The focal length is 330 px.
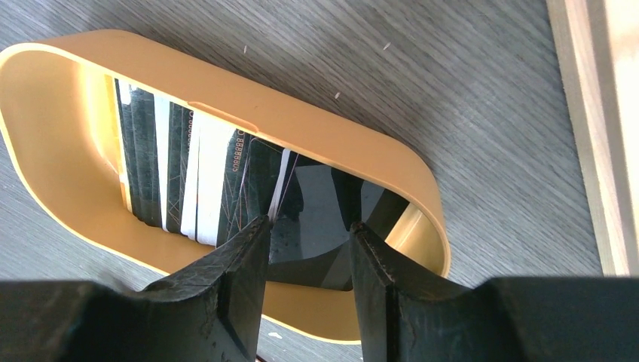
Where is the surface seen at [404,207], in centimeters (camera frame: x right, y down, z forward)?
(4.0, 1.0, 14.5)

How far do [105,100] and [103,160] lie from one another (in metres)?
0.04

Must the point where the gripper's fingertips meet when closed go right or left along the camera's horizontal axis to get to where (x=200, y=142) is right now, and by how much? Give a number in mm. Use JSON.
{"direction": "left", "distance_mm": 46}

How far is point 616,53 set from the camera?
0.07 meters

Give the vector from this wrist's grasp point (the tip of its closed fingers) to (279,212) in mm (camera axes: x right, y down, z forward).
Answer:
(-14, -6, 1)

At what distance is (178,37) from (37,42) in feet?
0.16

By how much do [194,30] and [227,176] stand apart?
0.06 m

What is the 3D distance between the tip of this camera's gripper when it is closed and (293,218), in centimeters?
0.8

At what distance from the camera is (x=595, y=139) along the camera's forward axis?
10.3cm

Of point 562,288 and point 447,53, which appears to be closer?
point 562,288

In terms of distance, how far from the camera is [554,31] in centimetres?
10.0

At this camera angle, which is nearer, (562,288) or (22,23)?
(562,288)

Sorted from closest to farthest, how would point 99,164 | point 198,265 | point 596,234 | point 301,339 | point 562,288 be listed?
1. point 562,288
2. point 198,265
3. point 596,234
4. point 99,164
5. point 301,339

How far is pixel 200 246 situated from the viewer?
17.9 cm

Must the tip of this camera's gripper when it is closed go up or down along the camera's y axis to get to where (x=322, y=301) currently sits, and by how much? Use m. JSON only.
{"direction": "down", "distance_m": 0.044}

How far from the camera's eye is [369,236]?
0.12 metres

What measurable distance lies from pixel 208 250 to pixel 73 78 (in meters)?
0.10

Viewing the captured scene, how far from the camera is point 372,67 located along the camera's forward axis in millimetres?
127

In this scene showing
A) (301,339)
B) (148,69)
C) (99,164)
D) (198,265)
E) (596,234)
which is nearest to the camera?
(198,265)

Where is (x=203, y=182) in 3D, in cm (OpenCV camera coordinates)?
(-5.2, -0.1, 15.1)

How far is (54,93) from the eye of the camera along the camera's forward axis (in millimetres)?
144

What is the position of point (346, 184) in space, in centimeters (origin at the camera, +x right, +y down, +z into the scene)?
(1.3, 0.0, 13.9)

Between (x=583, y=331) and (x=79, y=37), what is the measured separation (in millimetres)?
159

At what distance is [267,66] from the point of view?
0.451ft

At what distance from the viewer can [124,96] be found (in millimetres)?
136

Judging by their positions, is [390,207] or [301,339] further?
[301,339]

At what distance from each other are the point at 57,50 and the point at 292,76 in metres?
0.08
